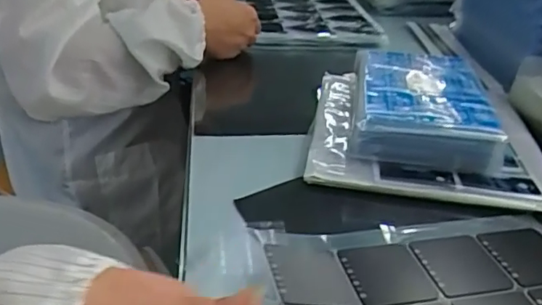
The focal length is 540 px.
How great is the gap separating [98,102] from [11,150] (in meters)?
0.38

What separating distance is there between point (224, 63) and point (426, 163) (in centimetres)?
33.3

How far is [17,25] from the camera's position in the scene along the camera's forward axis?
61.9 centimetres

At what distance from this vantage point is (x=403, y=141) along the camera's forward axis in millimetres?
446

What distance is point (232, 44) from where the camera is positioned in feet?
2.35

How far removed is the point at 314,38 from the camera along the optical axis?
80.1 centimetres

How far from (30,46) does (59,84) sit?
5.2cm

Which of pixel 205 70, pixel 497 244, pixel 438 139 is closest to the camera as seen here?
pixel 497 244

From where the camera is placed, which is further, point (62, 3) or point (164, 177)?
point (164, 177)

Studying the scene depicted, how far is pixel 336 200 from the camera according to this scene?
44.6 centimetres

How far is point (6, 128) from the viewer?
2.961ft

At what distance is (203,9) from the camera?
0.68 metres

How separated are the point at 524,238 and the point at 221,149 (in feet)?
0.92

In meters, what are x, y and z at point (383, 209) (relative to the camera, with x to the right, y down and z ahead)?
(0.092, 0.046, 0.442)

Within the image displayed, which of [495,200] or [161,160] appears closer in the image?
[495,200]

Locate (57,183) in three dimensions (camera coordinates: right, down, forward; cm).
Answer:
(-35.5, 5.1, 90.3)

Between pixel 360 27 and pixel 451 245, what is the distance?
1.721 ft

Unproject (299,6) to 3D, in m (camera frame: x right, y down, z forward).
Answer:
(0.057, -0.287, 1.071)

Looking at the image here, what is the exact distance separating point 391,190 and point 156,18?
0.38 meters

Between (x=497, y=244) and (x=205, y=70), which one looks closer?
(x=497, y=244)

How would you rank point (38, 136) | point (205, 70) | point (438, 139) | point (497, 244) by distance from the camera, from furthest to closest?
point (38, 136) → point (205, 70) → point (438, 139) → point (497, 244)

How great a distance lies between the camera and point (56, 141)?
2.830ft

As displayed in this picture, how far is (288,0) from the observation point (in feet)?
3.40
